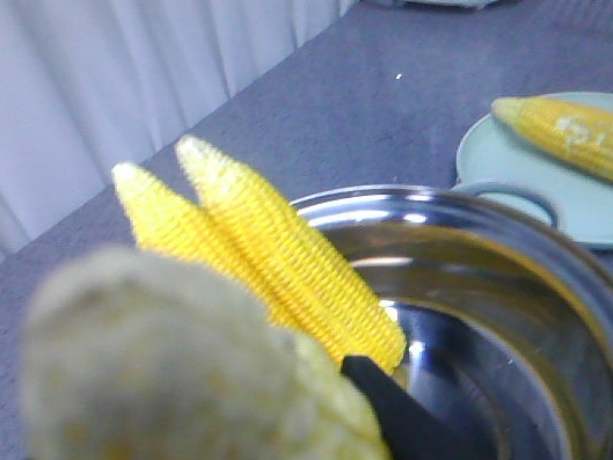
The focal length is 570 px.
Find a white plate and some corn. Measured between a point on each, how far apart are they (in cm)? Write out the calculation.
White plate: at (589, 205), depth ≈ 48.0 cm
Corn: at (584, 136), depth ≈ 47.9 cm
Difference across the image ≈ 5.8 cm
Depth difference = 48.0 - 47.9 = 0.1 cm
Total distance = √(difference across the image² + depth difference²) = √(5.8² + 0.1²) = 5.8 cm
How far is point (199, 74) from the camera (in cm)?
70.2
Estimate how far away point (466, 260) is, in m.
0.345
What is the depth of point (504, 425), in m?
0.336
